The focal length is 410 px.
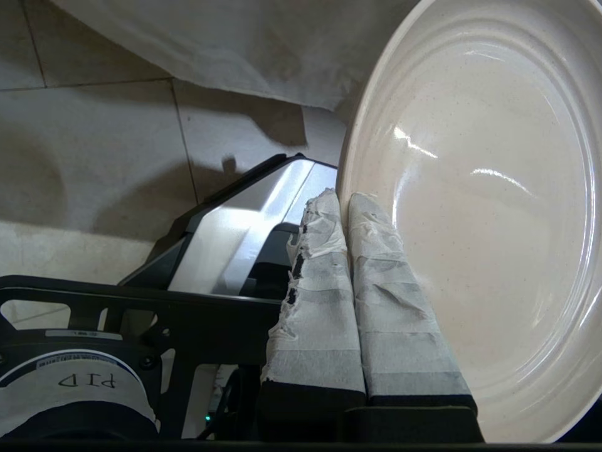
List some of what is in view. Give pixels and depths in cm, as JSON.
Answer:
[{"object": "plate", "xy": [509, 206], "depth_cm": 19.2}]

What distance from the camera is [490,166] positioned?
18.7 cm

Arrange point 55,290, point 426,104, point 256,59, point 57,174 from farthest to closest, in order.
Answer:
point 57,174 > point 256,59 > point 55,290 > point 426,104

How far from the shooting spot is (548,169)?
199 millimetres

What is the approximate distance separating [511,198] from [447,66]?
0.225 ft

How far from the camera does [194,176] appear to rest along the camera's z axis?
73.5 cm

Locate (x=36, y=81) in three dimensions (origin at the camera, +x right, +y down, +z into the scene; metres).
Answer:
(-0.392, -0.214, 0.614)

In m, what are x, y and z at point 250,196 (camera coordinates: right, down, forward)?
(-0.065, -0.038, 0.530)

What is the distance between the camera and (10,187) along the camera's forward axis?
612mm

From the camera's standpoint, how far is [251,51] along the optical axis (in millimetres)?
481

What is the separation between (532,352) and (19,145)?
69.7 cm

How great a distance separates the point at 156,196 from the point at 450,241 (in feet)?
2.025

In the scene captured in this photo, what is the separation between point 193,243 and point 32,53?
1.281 ft

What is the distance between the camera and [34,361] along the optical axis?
21.8 cm

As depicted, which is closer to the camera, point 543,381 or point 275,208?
point 543,381

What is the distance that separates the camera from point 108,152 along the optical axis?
66.7 cm

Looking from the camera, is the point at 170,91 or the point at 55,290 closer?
the point at 55,290

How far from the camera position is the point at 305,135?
32.66 inches
